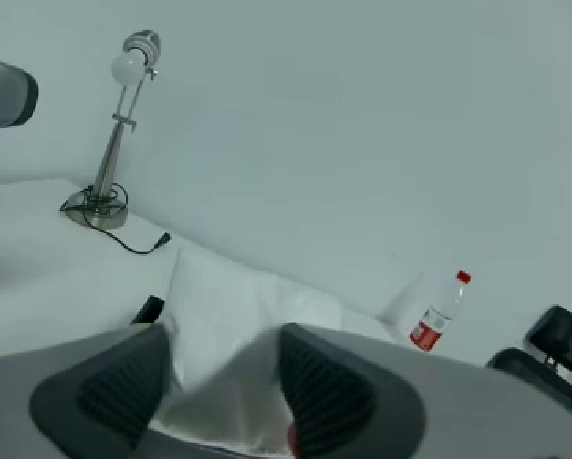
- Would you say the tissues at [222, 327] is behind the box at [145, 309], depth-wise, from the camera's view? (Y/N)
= N
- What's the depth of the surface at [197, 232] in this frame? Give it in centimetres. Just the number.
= 59.9
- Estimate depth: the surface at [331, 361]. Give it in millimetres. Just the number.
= 83
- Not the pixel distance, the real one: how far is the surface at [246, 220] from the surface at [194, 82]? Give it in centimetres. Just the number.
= 38.1
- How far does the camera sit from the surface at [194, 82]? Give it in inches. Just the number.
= 19.9
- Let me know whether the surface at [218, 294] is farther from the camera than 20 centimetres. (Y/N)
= N
